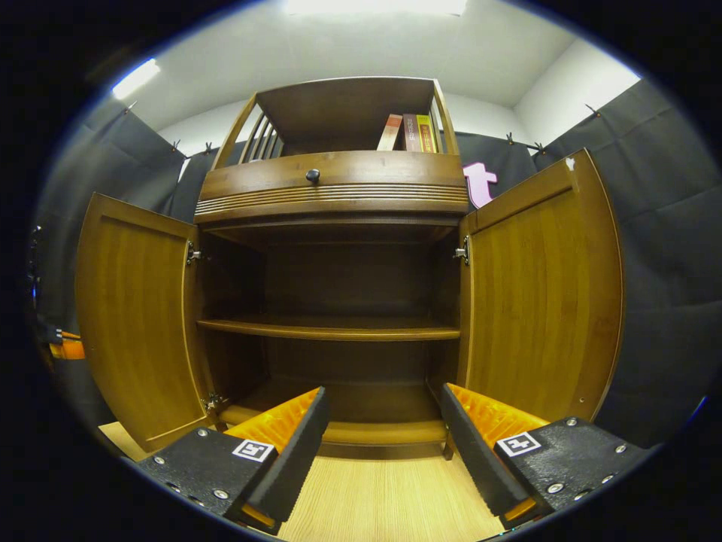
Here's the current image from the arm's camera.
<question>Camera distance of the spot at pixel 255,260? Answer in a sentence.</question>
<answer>The estimated depth of the spot at pixel 255,260 from the camera is 75.3 centimeters.</answer>
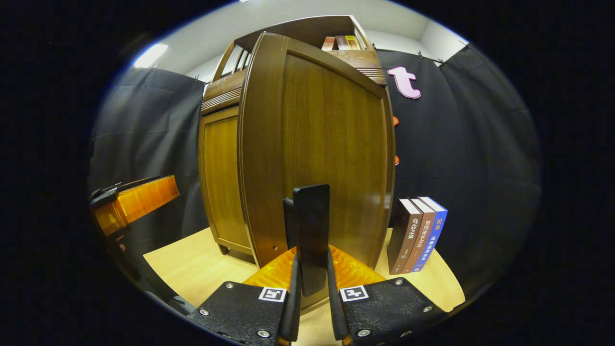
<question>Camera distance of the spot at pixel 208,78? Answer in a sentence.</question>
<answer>The estimated depth of the spot at pixel 208,78 from the camera is 93.5 centimeters.</answer>
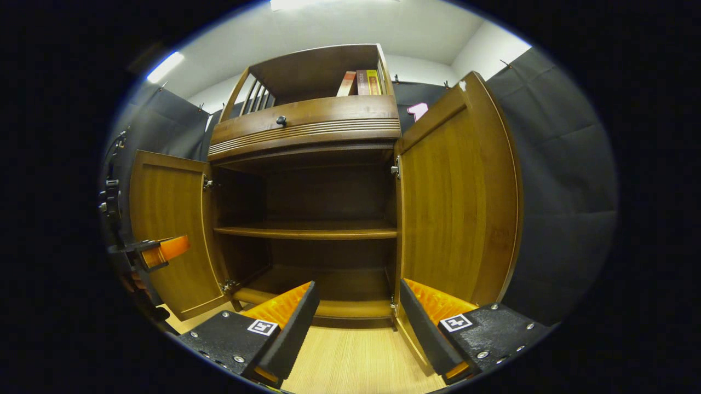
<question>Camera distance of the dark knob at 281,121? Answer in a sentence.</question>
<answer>The estimated depth of the dark knob at 281,121 from the camera is 37.8 centimeters.</answer>
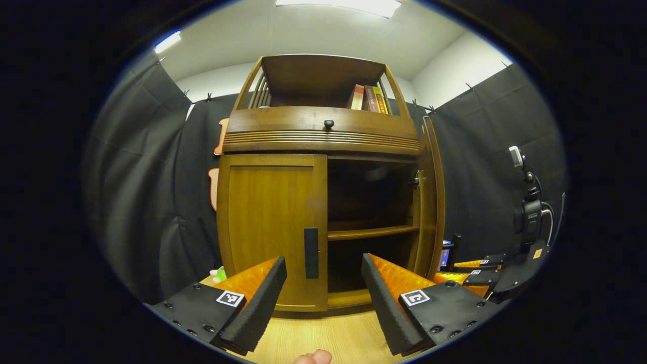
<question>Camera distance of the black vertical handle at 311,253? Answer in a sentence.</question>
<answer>The estimated depth of the black vertical handle at 311,253 from the camera is 34.9 centimeters.</answer>
